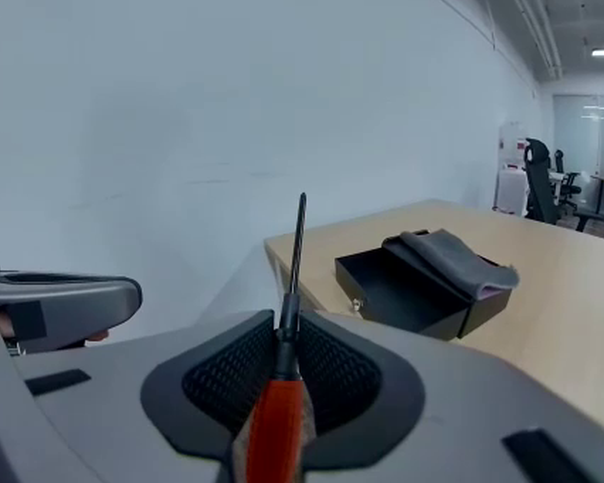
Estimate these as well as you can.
* **closer to camera (the open black drawer at 416,289 vs the point at 323,227):** The open black drawer at 416,289
* **distance between the open black drawer at 416,289 and the point at 450,146:** 44.4in
* **range to the point at 326,129:** 27.8in
* **the point at 261,72 z distance from camera:** 21.5in
* **camera-to-point at 139,68 distance:** 15.5in
* **Euclidean distance the point at 139,68 to the point at 453,286:** 35.8in
* **the point at 118,153 distance from the point at 261,72:** 20.1in
* **the point at 453,286 camera range:** 12.1in
